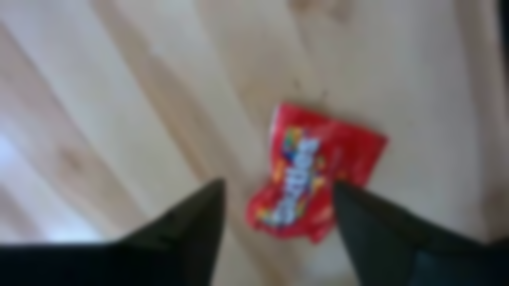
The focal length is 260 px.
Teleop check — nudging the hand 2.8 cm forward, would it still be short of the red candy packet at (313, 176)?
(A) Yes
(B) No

A

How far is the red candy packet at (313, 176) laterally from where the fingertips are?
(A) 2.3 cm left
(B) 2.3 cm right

B

